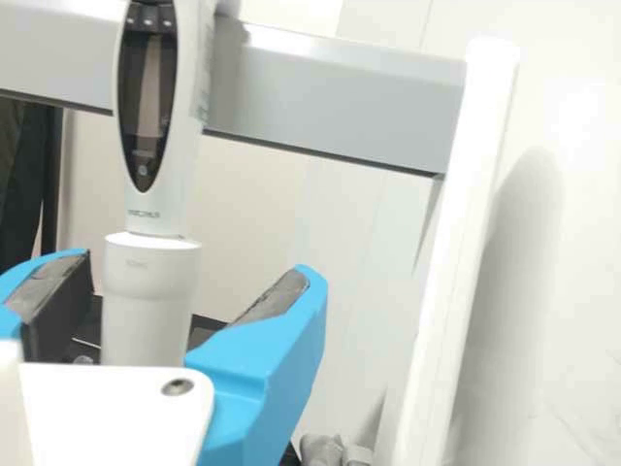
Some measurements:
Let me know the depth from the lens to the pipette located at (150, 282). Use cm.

~16.0 cm

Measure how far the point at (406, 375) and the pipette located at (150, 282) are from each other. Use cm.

~11.1 cm

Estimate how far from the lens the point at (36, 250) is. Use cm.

~110.4 cm

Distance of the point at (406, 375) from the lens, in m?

~0.181 m

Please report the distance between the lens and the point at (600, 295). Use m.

~0.181 m

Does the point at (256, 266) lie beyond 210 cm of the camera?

nope

